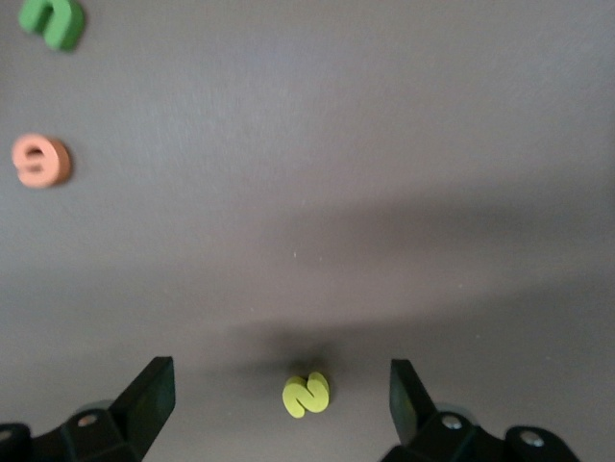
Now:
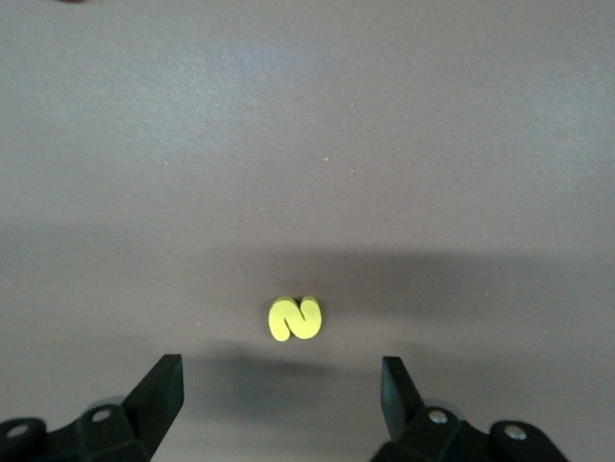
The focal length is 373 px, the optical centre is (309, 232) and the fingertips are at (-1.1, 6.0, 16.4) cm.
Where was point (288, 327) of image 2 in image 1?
[302, 405]
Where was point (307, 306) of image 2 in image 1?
[313, 385]
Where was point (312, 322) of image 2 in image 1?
[321, 398]
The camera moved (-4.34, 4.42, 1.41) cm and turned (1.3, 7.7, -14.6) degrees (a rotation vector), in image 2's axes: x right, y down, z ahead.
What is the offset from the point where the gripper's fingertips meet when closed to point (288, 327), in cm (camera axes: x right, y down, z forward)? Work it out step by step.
Match in image 1: (302, 405)
Lens distortion: small
With the camera's turn undone = (302, 405) rotated by (-1.3, -7.7, 14.6) degrees = (205, 405)
Disparity in x = 205 - 288 = -83 px
Pixels from centre = 205 - 309 = -104 px
Depth = (focal length * move right - pixels from centre * move ahead) / disparity = (373 * (-4.34) - (-104) * 1.41) / (-83) = (-1618.82 - (-146.64)) / (-83) = -1472.18 / (-83) = 17.7 cm
Right of the camera = (x - centre x) * depth / focal length = (288 - 309) * 17.7 / 373 = -1.0 cm
Down from the camera = (y - centre y) * depth / focal length = (327 - 232) * 17.7 / 373 = 4.5 cm
From the fingertips = (right, down, depth) - fingertips = (-1.0, 4.5, 17.7) - (-1.1, 6.0, 16.4) = (0.1, -1.5, 1.3) cm
Between the fingers? maybe
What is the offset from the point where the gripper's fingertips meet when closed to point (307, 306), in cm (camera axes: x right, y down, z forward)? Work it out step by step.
Match in image 1: (313, 385)
Lens distortion: small
With the camera's turn undone = (313, 385) rotated by (-1.3, -7.7, 14.6) degrees = (222, 387)
Disparity in x = 222 - 307 = -85 px
Pixels from centre = 222 - 309 = -87 px
Depth = (focal length * move right - pixels from centre * move ahead) / disparity = (373 * (-4.34) - (-87) * 1.41) / (-85) = (-1618.82 - (-122.67)) / (-85) = -1496.15 / (-85) = 17.6 cm
Right of the camera = (x - centre x) * depth / focal length = (307 - 309) * 17.6 / 373 = -0.1 cm
Down from the camera = (y - centre y) * depth / focal length = (306 - 232) * 17.6 / 373 = 3.5 cm
From the fingertips = (right, down, depth) - fingertips = (-0.1, 3.5, 17.6) - (-1.1, 6.0, 16.4) = (1.0, -2.5, 1.2) cm
Between the fingers? no
